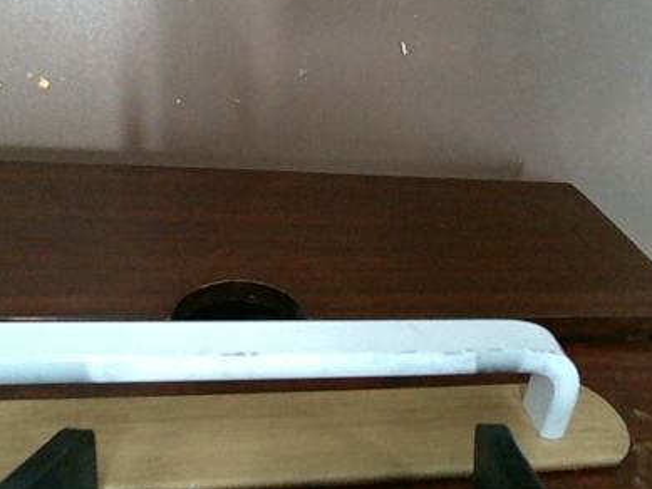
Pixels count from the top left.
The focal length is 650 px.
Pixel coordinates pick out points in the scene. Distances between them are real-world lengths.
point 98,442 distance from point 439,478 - 8cm
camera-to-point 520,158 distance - 31cm
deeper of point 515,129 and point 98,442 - point 515,129
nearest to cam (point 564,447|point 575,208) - point 564,447
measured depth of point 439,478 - 16cm
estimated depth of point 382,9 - 27cm
